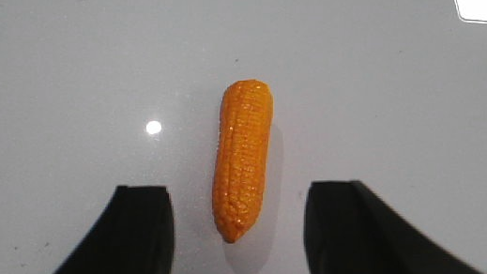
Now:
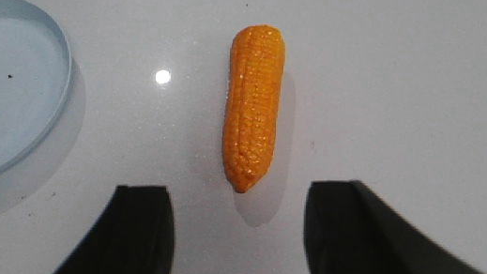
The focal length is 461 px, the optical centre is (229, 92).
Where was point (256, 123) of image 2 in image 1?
[245, 173]
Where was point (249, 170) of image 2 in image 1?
[238, 219]
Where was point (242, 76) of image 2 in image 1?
[232, 128]
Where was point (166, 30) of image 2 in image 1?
[160, 84]
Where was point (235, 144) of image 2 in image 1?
[225, 194]
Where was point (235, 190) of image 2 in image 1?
[225, 241]
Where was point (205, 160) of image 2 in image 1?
[195, 211]
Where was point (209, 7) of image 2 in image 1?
[201, 63]
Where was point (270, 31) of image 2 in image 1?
[259, 85]
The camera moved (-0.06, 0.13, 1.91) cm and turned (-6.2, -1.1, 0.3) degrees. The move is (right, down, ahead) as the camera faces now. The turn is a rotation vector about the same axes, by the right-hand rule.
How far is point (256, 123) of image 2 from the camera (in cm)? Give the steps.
Same point in image 1: (245, 173)
Lens distortion: small
With the camera's turn undone = (245, 173) rotated by (6.2, 1.1, -0.3) degrees = (254, 122)
Disparity in x = 254 - 256 = -2 px, too small to triangulate
Depth by eye ~ 32.6 cm
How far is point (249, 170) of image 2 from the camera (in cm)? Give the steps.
Same point in image 1: (238, 219)
Lens distortion: small
With the camera's turn undone = (238, 219) rotated by (6.2, 1.1, -0.3) degrees = (247, 167)
Disparity in y = 167 - 170 = -3 px, too small to triangulate
Depth by eye ~ 32.0 cm
